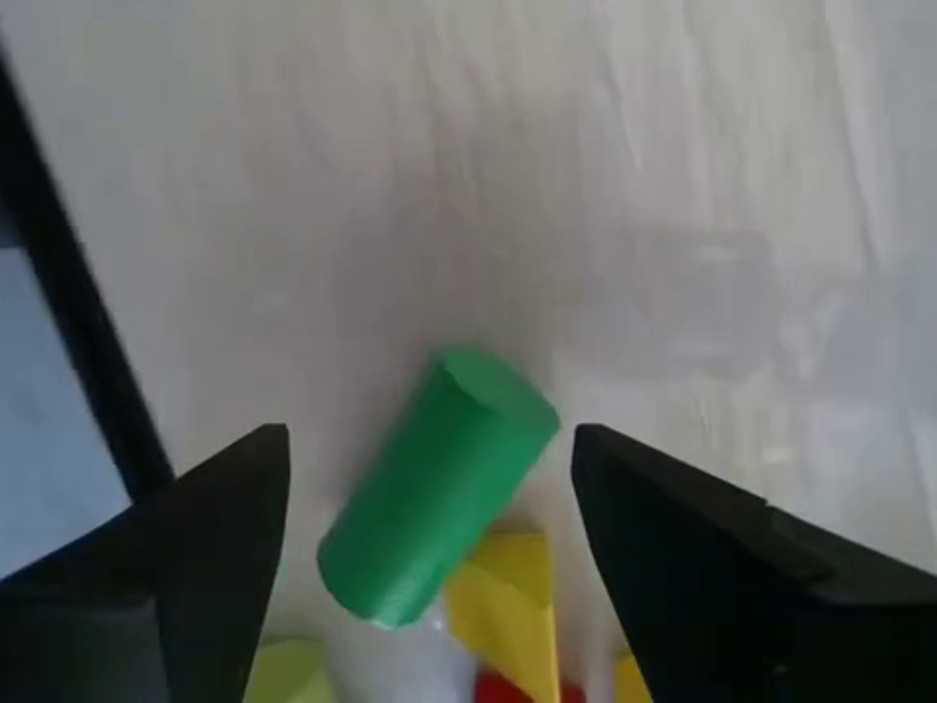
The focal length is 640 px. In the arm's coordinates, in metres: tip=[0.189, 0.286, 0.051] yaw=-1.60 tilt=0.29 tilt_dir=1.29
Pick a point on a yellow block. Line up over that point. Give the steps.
Yellow block: at (497, 590)
Where the gripper would land: (467, 394)
Error right in the image ~ 0.008 m
Error up in the image ~ -0.056 m
Image right, in the arm's axes = (cos(yaw), sin(yaw)) = (cos(-1.60), sin(-1.60)) = (-0.029, -1.000)
Image up, in the arm's axes = (-sin(yaw), cos(yaw)) = (1.000, -0.029)
Move = error right * image right + error up * image up = 0.008 * (-0.029, -1.000) + (-0.056) * (1.000, -0.029) = (-0.056, -0.006) m
New position = tip + move = (0.189, 0.286) + (-0.056, -0.006) = (0.133, 0.280) m
Distance to move = sqrt((-0.056)**2 + (-0.006)**2) = 0.056 m
Already lined up (within 0.02 m)? 0.056 >= 0.02, so no
